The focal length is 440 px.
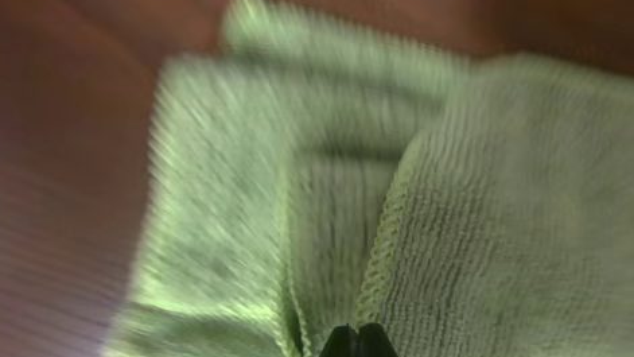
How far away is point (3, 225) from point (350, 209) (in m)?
0.107

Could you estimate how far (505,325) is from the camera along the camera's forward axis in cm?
13.6

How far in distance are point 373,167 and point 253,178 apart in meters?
0.037

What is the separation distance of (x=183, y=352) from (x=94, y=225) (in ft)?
0.158

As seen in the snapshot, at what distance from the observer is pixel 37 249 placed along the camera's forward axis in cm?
14.1

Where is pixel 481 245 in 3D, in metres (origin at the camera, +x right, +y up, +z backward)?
(0.053, -0.022, -0.136)

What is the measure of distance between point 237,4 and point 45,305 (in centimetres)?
11.1

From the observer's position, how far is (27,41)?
0.140m

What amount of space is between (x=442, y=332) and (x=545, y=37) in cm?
10.2

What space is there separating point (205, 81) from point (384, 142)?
0.058 m

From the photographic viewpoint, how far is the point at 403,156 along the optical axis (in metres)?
0.137

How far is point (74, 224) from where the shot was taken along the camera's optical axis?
141 mm

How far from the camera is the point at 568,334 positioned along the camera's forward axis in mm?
137

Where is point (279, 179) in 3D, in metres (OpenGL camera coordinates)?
(-0.011, -0.001, -0.136)

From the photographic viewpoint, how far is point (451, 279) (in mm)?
136

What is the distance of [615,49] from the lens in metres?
0.138

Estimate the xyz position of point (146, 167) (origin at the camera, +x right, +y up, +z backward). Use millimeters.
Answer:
(-53, 3, -140)

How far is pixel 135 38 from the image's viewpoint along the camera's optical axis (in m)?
0.139
